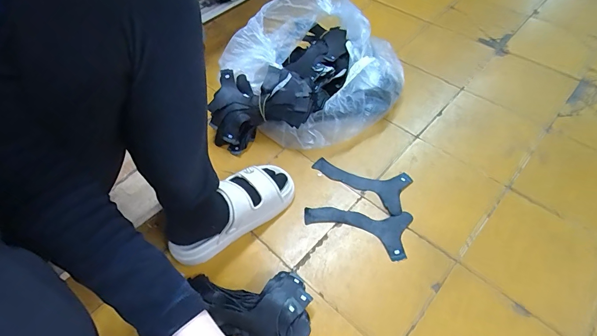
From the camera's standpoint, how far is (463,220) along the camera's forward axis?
0.60m

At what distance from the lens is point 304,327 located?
1.664 feet

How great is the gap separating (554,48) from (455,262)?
686mm

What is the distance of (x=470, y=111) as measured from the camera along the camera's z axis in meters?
0.74

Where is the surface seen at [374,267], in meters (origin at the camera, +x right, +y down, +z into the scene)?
(0.130, 0.170, 0.579)

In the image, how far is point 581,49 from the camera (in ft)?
2.82

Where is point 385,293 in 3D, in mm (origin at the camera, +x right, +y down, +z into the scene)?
(142, 204, 552)

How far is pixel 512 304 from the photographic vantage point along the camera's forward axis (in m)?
0.53

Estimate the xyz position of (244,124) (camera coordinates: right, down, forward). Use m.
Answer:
(-0.115, -0.093, 0.720)

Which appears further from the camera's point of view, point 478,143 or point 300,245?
point 478,143

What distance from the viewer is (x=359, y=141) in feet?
2.35

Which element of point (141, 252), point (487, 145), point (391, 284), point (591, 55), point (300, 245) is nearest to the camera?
point (141, 252)

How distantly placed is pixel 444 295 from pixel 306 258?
0.23m

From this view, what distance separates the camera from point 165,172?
437 millimetres

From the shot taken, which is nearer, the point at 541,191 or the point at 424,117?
the point at 541,191

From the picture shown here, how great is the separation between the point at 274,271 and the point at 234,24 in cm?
83.5

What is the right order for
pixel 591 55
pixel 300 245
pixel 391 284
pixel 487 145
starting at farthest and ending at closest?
pixel 591 55 > pixel 487 145 > pixel 300 245 > pixel 391 284

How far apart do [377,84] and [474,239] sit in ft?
1.14

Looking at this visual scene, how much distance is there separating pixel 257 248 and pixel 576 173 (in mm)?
612

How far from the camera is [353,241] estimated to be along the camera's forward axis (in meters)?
0.61

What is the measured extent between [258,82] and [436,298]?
1.798 ft

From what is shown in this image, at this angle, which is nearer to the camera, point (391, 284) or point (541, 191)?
point (391, 284)

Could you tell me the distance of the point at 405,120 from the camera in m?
0.75
